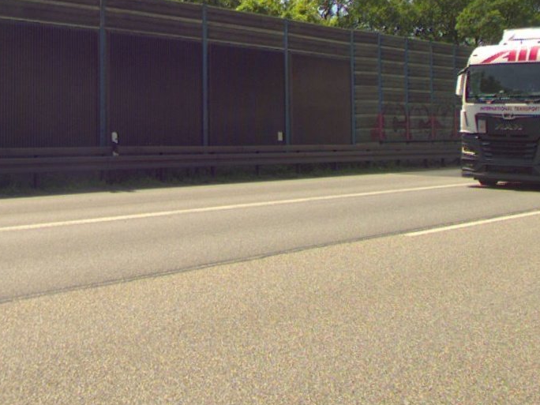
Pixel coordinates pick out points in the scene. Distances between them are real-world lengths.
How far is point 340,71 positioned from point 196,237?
18.8 m

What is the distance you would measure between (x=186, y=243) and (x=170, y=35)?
1278 cm

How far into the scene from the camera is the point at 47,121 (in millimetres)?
18089

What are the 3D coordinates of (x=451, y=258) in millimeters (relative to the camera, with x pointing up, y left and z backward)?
(-566, -1922, -9486)

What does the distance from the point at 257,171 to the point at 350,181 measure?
126 inches

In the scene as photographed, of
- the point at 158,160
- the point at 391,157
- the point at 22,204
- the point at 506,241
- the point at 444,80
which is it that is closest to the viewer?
the point at 506,241

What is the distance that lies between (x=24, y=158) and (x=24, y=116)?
94cm

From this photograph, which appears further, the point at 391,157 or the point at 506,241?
the point at 391,157

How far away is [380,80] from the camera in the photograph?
3056cm

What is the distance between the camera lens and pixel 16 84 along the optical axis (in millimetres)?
17250

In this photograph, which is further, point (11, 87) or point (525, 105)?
point (525, 105)

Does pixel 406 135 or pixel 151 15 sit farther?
pixel 406 135

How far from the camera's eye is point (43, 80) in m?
17.9

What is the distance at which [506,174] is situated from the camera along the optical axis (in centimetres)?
2076

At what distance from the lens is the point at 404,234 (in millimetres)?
11388

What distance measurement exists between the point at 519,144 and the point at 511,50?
2217 mm

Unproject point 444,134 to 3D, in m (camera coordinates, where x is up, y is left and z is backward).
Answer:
(2.76, -6.87, -34.50)

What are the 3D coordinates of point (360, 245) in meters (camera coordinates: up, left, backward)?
(-0.48, -1.03, -10.20)

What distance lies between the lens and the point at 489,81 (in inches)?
865

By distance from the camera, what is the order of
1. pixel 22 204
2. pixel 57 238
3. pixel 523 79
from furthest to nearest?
pixel 523 79, pixel 22 204, pixel 57 238

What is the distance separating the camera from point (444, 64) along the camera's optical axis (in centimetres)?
3445

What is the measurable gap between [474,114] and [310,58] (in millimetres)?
7216

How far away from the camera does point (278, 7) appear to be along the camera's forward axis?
2967 cm
